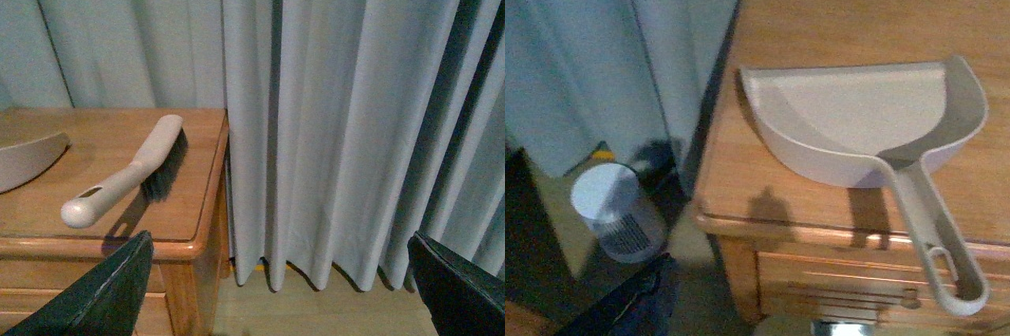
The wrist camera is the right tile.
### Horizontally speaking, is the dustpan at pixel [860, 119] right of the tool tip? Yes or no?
Yes

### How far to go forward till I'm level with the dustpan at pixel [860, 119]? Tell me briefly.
Roughly 32.3 centimeters.

